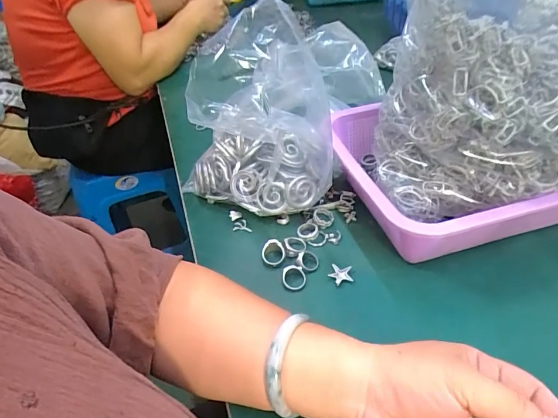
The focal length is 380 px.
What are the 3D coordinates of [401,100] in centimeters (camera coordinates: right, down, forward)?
(12.0, -10.6, 37.4)

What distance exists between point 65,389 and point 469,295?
330mm

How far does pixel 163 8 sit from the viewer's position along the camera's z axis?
3.137ft

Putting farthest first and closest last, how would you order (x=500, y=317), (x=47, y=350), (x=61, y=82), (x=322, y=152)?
(x=61, y=82) > (x=322, y=152) > (x=500, y=317) > (x=47, y=350)

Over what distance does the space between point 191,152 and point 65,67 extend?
0.401 meters

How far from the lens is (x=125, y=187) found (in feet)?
3.329

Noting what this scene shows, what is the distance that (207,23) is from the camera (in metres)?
0.818

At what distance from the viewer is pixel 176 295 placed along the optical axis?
11.67 inches

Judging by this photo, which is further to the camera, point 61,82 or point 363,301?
point 61,82

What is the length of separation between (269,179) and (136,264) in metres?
0.194

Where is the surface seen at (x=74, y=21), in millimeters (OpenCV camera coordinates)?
(-371, -339, 689)

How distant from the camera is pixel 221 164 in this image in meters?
0.438

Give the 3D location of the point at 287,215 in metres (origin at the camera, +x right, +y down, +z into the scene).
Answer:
(0.010, 0.008, 0.438)

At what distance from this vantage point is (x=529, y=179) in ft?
1.045

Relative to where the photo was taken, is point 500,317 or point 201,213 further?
point 201,213

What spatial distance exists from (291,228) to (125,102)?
0.589m

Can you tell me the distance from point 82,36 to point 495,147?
0.720m

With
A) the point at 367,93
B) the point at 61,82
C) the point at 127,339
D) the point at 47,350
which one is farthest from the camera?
the point at 61,82

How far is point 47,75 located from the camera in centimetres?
77.5

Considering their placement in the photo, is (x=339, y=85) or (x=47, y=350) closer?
(x=47, y=350)

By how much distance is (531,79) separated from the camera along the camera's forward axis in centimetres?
30.0

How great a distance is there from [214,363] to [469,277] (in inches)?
9.92

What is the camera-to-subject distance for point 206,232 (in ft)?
1.441
